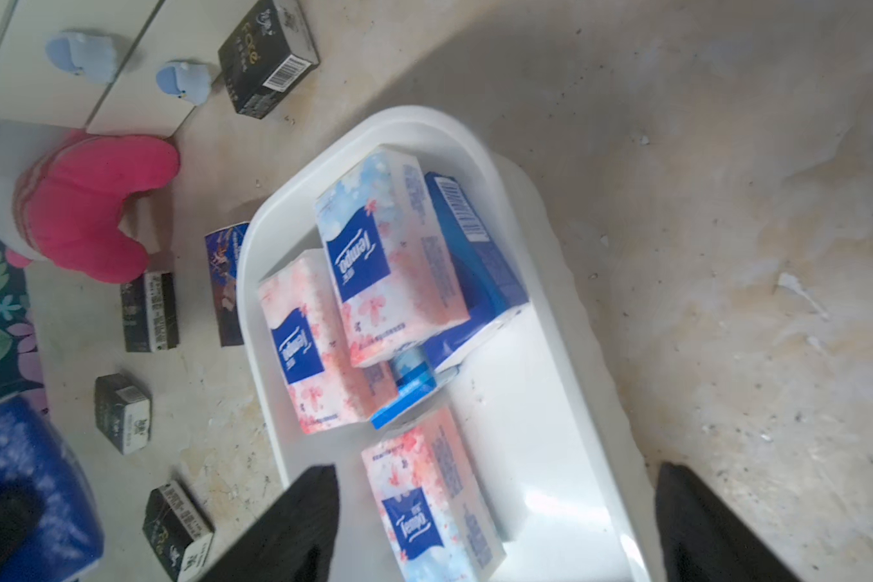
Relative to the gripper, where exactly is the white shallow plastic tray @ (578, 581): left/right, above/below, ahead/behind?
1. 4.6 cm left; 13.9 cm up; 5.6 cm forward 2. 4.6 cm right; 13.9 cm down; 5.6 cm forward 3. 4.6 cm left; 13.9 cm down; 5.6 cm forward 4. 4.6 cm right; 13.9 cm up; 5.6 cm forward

2. 4.6 cm right; 13.9 cm down; 5.6 cm forward

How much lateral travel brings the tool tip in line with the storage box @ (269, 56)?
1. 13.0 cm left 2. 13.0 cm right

1. 13.0 cm left

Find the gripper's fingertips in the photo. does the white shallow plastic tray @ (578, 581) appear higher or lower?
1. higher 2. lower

2. lower

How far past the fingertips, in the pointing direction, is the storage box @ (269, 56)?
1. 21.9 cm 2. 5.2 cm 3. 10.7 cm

1. 21.9 cm

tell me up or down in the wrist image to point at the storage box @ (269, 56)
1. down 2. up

2. up

